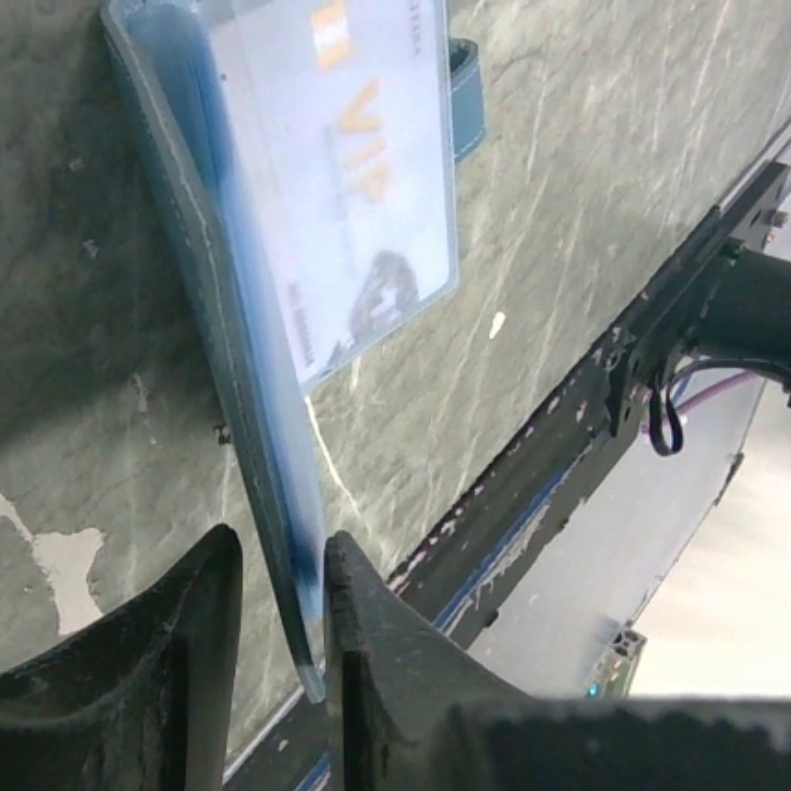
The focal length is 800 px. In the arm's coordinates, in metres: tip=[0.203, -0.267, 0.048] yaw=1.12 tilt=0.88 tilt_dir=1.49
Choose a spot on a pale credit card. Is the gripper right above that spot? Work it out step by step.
Pale credit card: pixel (335, 87)
Where the gripper would land: (130, 445)
Error right in the picture ≈ 0.048 m
Error up in the picture ≈ 0.069 m
Picture right, in the arm's axes = (cos(yaw), sin(yaw)) = (cos(1.12), sin(1.12)) = (0.436, 0.900)
Picture up, in the arm's axes = (-sin(yaw), cos(yaw)) = (-0.900, 0.436)
Move = error right * picture right + error up * picture up = 0.048 * (0.436, 0.900) + 0.069 * (-0.900, 0.436) = (-0.041, 0.073) m
Target = tip + move = (0.203, -0.267) + (-0.041, 0.073) = (0.162, -0.194) m
Length of the move = sqrt((-0.041)^2 + 0.073^2) = 0.084 m
Lined up (within 0.02 m)? 0.084 >= 0.02, so no
